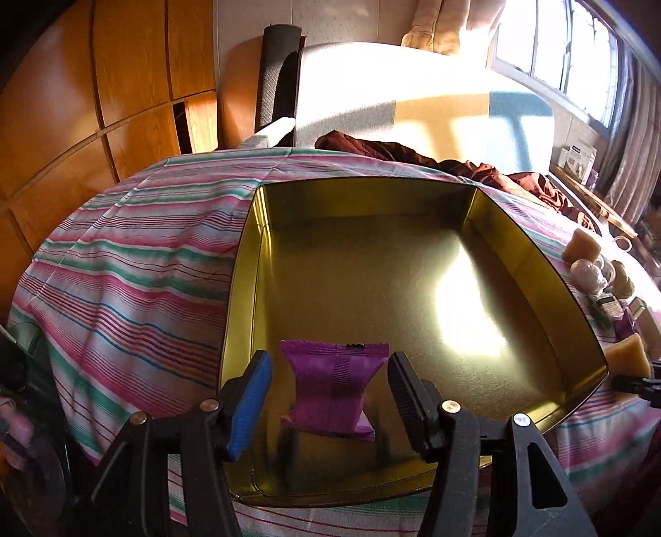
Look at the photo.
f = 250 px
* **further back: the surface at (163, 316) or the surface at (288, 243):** The surface at (288, 243)
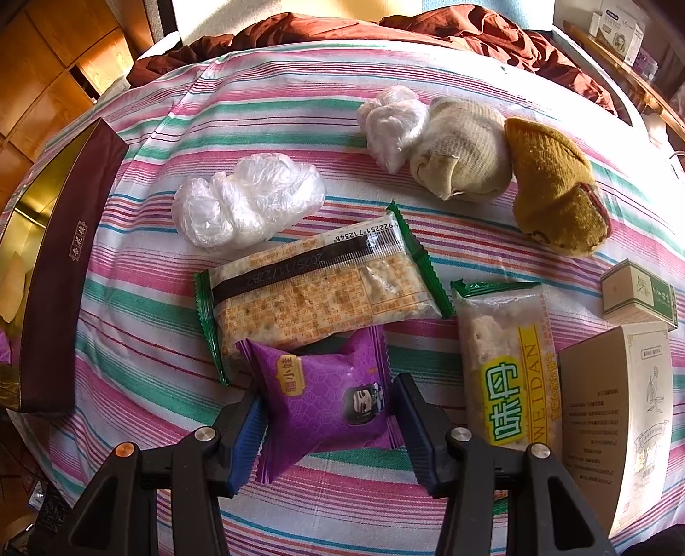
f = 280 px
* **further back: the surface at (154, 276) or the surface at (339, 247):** The surface at (154, 276)
